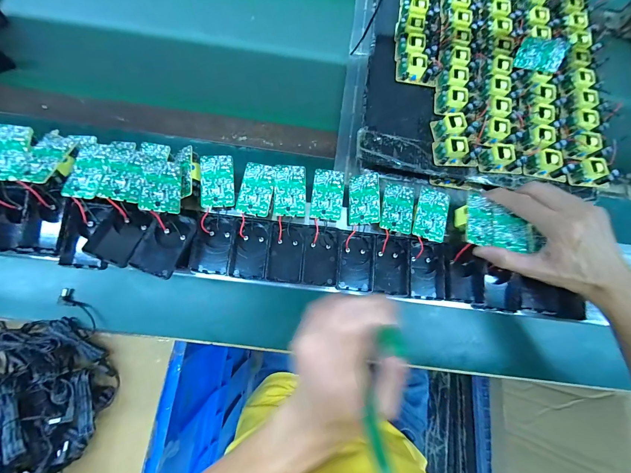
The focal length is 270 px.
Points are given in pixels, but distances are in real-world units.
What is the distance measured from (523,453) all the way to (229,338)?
59.4 centimetres

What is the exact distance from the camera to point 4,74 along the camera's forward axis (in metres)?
0.429

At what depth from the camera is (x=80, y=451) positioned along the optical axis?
331 mm

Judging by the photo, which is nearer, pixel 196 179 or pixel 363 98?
pixel 196 179

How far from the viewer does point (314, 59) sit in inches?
18.91

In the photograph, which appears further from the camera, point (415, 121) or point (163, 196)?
point (415, 121)

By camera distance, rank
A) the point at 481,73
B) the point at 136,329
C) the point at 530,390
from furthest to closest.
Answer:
the point at 530,390 → the point at 481,73 → the point at 136,329

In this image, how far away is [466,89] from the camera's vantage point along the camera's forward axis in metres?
0.391

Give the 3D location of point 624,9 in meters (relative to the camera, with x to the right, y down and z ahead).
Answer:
(0.602, -0.443, 0.527)

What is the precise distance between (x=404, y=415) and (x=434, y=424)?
42.5 cm

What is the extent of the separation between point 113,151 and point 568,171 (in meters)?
0.585

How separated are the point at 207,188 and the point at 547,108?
49.3cm

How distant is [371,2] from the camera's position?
494 mm

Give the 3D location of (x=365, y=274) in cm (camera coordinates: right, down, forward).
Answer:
(6.4, 4.8, 34.1)

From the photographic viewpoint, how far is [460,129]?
1.258ft

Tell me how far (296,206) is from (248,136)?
0.187 meters

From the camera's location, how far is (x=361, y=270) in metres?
0.342

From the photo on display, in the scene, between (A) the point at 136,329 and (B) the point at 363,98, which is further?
(B) the point at 363,98

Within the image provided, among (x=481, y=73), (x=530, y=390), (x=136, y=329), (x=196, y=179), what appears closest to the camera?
(x=196, y=179)

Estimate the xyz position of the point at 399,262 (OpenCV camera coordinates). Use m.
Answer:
(0.106, 0.033, 0.341)

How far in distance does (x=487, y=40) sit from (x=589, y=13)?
0.624 ft

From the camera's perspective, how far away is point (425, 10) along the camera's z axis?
16.74 inches

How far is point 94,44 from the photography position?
1.530ft
